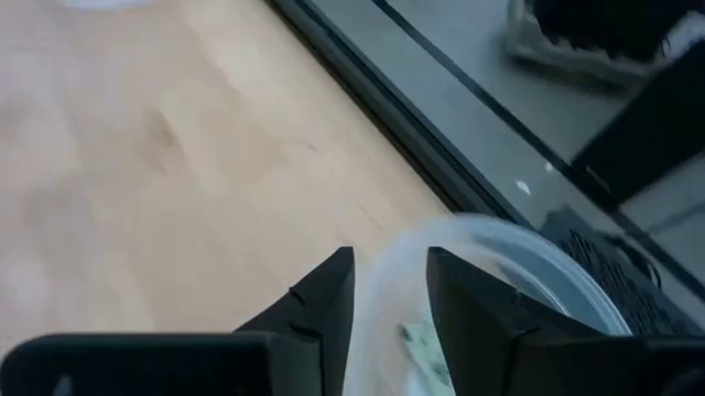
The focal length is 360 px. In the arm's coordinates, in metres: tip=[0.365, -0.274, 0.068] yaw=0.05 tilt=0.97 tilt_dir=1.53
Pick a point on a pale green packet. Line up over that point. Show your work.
Pale green packet: pixel (419, 332)
Going straight down, the gripper lands at: (357, 322)
Error right in the picture ≈ 0.029 m
Error up in the picture ≈ -0.004 m
Picture right, in the arm's axes = (cos(yaw), sin(yaw)) = (cos(0.05), sin(0.05)) = (0.999, 0.050)
Picture up, in the arm's axes = (-sin(yaw), cos(yaw)) = (-0.050, 0.999)
Move = error right × picture right + error up × picture up = 0.029 × (0.999, 0.050) + (-0.004) × (-0.050, 0.999) = (0.029, -0.003) m
Target = tip + move = (0.365, -0.274) + (0.029, -0.003) = (0.394, -0.277) m
Length of the move = √(0.029² + (-0.003)²) = 0.029 m
Lined up to begin with (within 0.02 m)? 0.029 ≥ 0.02, so no
